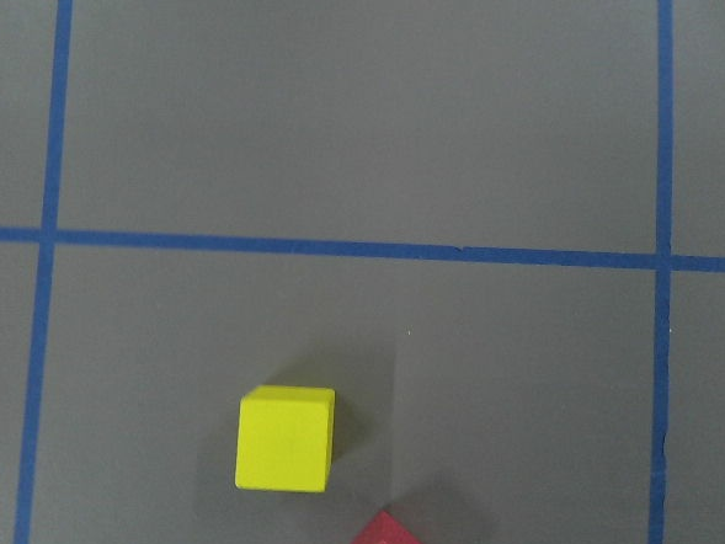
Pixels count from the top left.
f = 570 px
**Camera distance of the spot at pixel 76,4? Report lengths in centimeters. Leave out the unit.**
36.0

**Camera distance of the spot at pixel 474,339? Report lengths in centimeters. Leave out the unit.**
35.2

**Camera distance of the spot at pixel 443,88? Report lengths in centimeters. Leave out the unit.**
36.0

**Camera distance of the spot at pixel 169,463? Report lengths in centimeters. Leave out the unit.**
34.5

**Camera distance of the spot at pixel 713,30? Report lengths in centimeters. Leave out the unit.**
36.4

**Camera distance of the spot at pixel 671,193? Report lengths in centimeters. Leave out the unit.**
35.8

